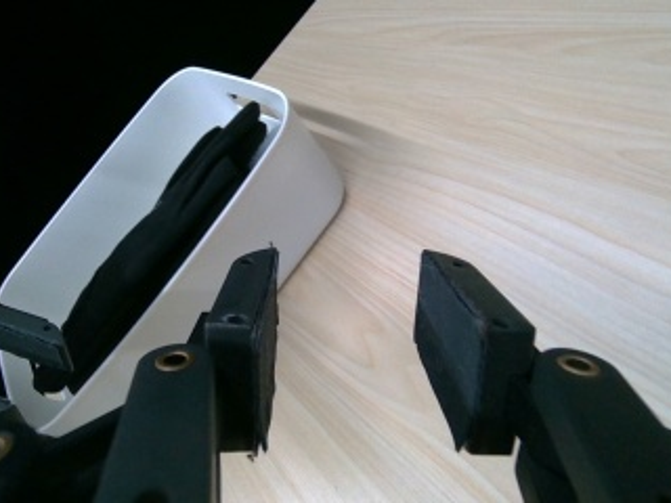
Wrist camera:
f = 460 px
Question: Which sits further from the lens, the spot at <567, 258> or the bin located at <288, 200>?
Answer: The bin located at <288, 200> is deeper.

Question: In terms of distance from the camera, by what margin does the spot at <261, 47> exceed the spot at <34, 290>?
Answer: By about 181 mm.

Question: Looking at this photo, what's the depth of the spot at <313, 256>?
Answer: Maybe 349 mm.

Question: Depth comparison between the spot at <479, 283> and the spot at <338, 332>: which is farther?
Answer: I think the spot at <338, 332>.

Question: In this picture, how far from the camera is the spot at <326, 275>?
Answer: Roughly 334 mm from the viewpoint.

